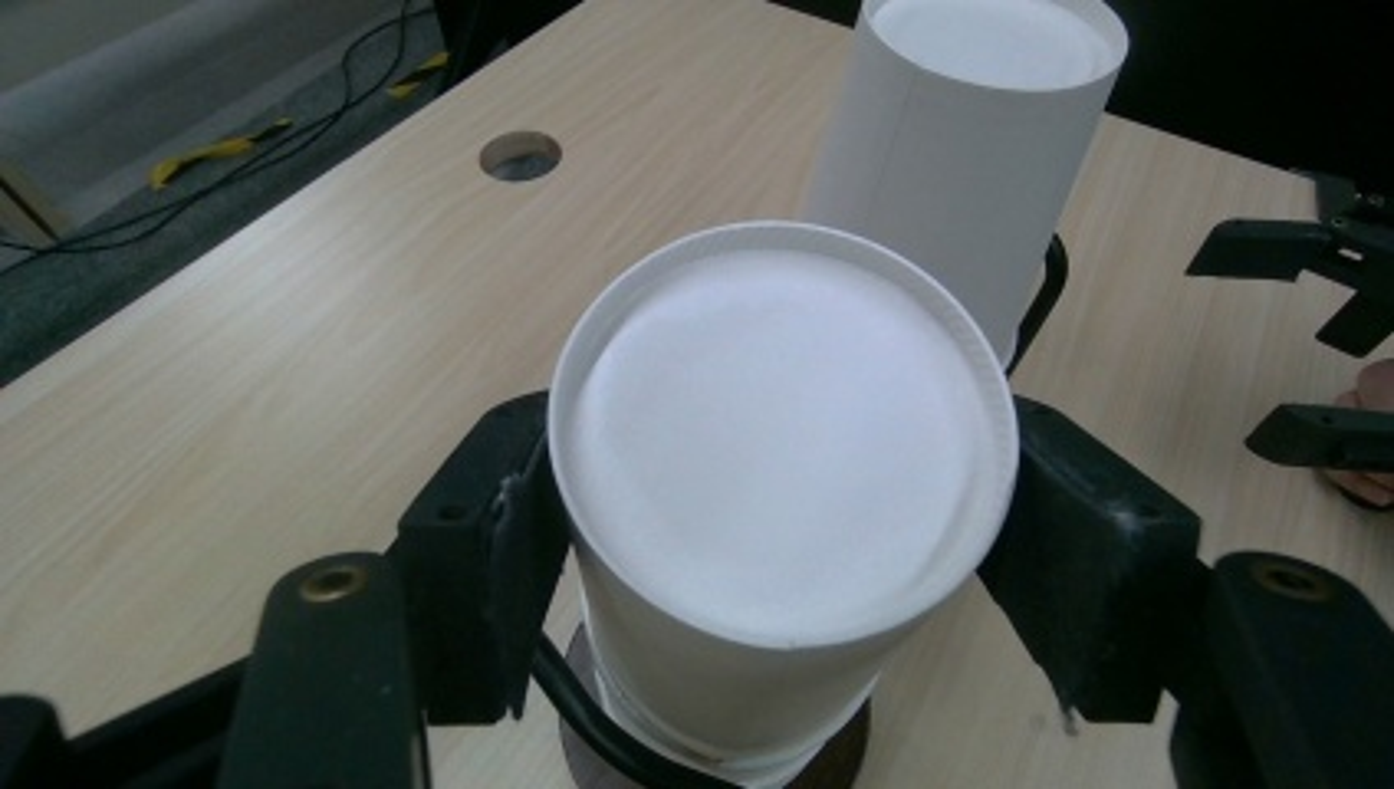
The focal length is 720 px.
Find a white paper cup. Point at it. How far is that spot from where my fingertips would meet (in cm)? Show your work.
Where the fingertips would meet: pixel (758, 442), depth ≈ 11.4 cm
White paper cup: pixel (780, 422), depth ≈ 8.5 cm
Ahead = object depth − fingertip depth = 8.5 − 11.4 = -2.9 cm
Right of the fingertips ≈ 0.0 cm
Down from the fingertips ≈ -0.4 cm
Straight-line distance = √(ahead² + right² + down²) = √((-2.9)² + 0.0² + (-0.4)²) = 2.9 cm
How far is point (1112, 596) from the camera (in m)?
0.069
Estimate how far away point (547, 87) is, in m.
0.471
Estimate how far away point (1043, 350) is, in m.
0.352
